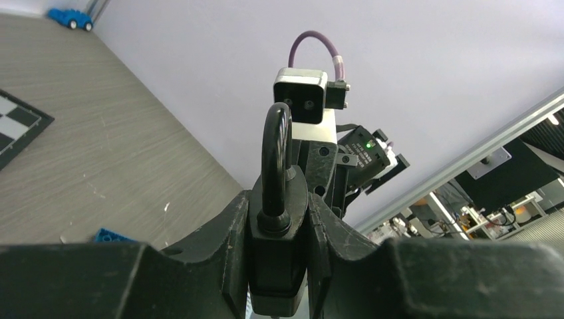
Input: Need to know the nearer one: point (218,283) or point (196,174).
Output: point (218,283)
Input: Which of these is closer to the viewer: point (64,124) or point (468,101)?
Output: point (64,124)
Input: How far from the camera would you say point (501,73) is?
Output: 68.5 cm
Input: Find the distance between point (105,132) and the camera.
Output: 61.8 cm
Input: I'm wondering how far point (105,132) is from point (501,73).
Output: 92.7 cm
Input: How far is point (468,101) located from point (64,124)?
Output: 91.3 cm
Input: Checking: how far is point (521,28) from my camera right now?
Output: 65.0 cm
